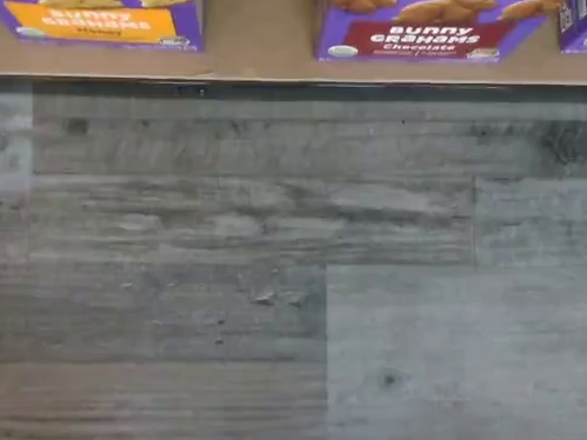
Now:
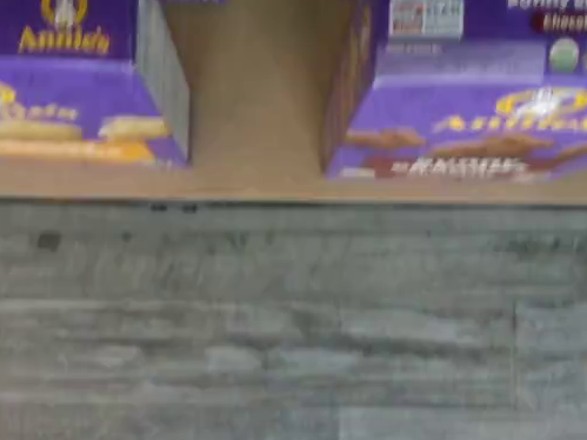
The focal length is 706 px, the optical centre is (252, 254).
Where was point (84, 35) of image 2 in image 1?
out of view
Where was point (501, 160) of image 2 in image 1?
[457, 30]
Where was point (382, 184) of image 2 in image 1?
[363, 66]
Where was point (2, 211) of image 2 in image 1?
[38, 100]
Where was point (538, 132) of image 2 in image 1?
out of view
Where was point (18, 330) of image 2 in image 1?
[53, 200]
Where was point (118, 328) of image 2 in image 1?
[139, 200]
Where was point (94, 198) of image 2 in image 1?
[122, 77]
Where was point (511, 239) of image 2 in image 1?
[472, 124]
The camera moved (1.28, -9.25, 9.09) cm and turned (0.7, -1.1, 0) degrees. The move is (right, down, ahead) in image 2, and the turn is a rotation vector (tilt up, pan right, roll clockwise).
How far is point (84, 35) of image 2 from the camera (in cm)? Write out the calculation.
Match in image 1: out of view, so can't triangulate
Depth ≈ 24.6 cm
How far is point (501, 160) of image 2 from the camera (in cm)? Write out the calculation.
Match in image 1: (457, 30)
Lens distortion: small
Corrected for the turn = (457, 30) rotated by (-0.7, 1.1, 0) degrees = (471, 38)
Parallax in y = 38 - 160 = -122 px
Pixels from centre = 38 - 254 = -216 px
Depth = (focal length × move down - pixels from centre × move ahead) / parallax = (706 × (-9.25) - (-216) × 9.09) / (-122) = (-6530.5 - (-1963.44)) / (-122) = -4567.06 / (-122) = 37.4 cm
